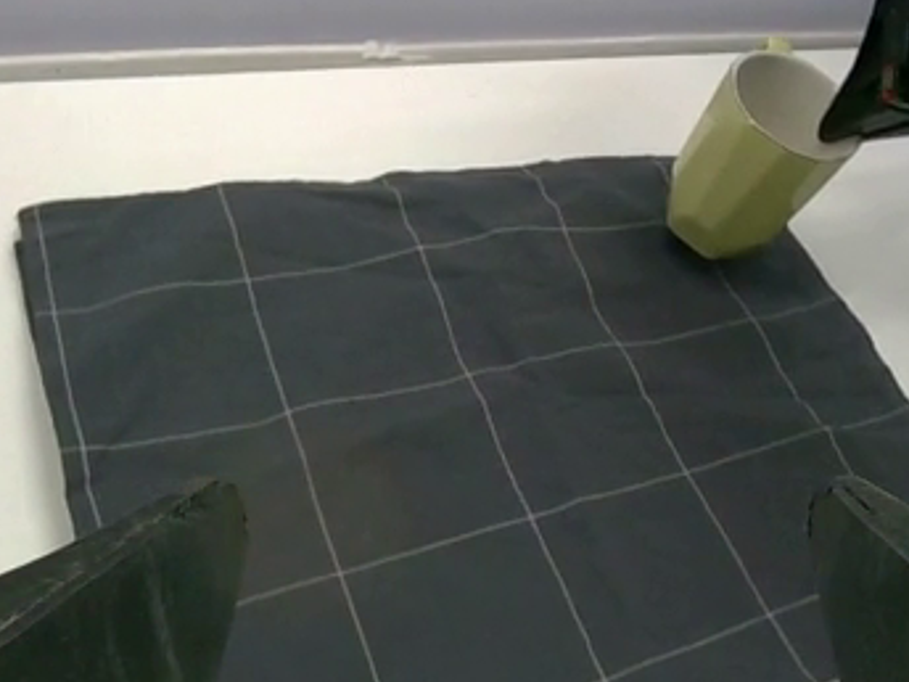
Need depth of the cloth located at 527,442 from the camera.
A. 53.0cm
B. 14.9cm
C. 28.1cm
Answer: A
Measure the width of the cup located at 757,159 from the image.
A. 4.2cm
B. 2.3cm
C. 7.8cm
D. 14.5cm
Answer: C
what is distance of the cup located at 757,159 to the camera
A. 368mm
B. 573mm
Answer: B
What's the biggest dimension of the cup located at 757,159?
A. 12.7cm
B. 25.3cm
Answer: A
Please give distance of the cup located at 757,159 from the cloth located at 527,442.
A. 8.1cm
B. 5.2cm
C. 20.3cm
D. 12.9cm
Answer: C
